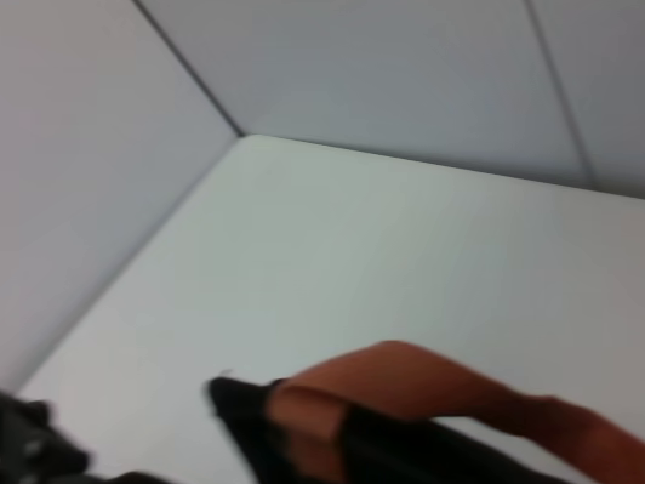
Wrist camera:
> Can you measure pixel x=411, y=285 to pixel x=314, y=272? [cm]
9.7 cm
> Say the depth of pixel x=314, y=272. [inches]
23.7 in
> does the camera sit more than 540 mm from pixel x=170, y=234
yes
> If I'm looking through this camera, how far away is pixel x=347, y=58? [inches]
22.6 in
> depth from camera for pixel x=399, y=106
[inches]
23.0 in
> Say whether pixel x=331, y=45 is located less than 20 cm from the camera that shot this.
no
